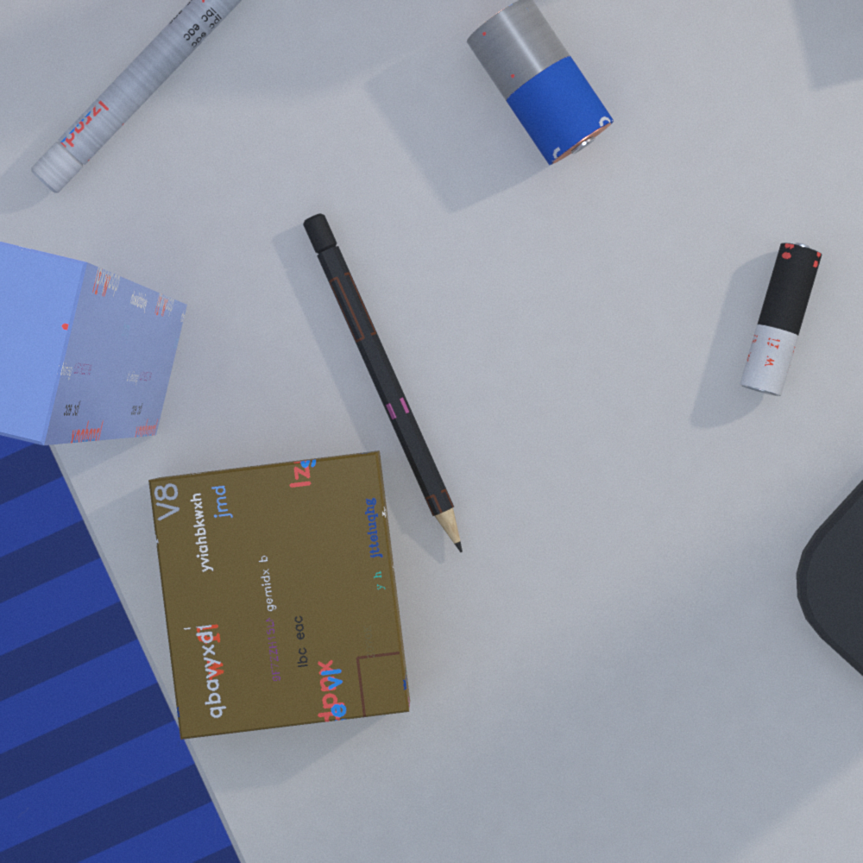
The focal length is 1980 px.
1. How far is the battery located at column 781, row 318 from where the picture was taken? I need it in millimetres. No need to be exact. Write numbers in words.
six hundred sixty millimetres
2. Using depth, how far is the battery located at column 781, row 318 from the point at column 575, row 72? I need it in millimetres. No need to be exact. Write numbers in words.
one hundred six millimetres
3. Work out how far the pencil located at column 382, row 374 is from the camera's viewpoint. I need it in millimetres. No need to be exact. Write numbers in words.
six hundred sixty-seven millimetres
4. Let me know the depth of the box located at column 280, row 595. I need it in millimetres. No need to be exact. Write numbers in words.
six hundred forty-nine millimetres
5. Distance between the box located at column 280, row 595 and the point at column 431, row 51 please
I need it in millimetres. No need to be exact. Write numbers in words.
one hundred ninety-one millimetres
6. What depth does the camera see the point at column 258, row 597 at? I need it in millimetres. No need to be exact. Write numbers in words.
six hundred forty-nine millimetres
